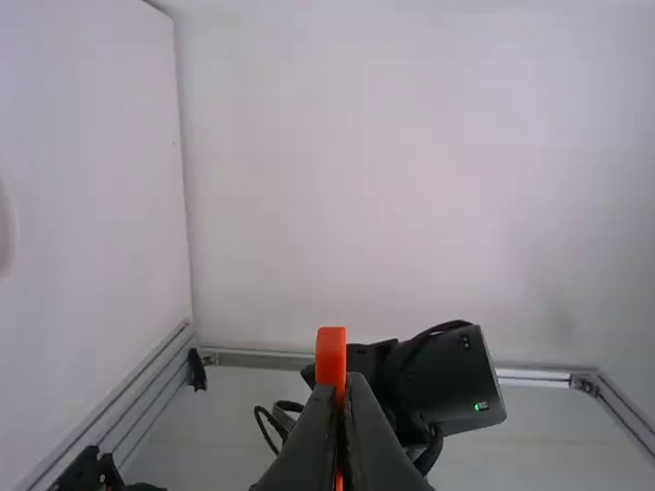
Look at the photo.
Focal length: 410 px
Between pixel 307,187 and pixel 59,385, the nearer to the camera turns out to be pixel 59,385.
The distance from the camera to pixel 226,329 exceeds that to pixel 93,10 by 15 inches.
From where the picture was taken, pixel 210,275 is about 39 inches away.
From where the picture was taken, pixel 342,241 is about 37 inches away.
